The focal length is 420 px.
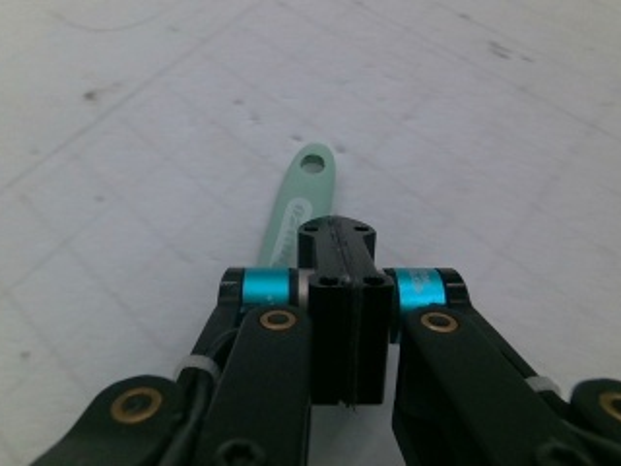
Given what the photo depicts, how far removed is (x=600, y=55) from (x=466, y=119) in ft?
0.197

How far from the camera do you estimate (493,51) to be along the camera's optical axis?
0.510ft

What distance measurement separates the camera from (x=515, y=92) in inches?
5.78

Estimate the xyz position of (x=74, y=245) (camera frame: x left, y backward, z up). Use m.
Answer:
(0.070, -0.121, -0.004)

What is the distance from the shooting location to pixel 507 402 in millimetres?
54

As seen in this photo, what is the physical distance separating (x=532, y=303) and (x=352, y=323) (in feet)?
0.209

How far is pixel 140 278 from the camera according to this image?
4.58 inches

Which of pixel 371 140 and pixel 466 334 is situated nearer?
pixel 466 334

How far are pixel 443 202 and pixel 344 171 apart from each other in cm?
3.1

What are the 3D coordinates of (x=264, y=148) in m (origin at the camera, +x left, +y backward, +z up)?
(0.015, -0.136, 0.027)

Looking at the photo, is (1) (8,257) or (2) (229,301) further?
(1) (8,257)

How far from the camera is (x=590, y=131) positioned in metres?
0.140

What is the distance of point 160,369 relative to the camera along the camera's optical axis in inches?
4.15

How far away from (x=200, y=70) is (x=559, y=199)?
12.7cm

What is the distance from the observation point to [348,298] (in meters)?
0.075

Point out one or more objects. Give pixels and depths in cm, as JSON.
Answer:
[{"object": "mint green handle", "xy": [297, 199], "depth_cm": 11.5}]

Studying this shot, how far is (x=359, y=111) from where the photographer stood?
5.63 inches

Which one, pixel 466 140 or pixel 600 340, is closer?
pixel 600 340
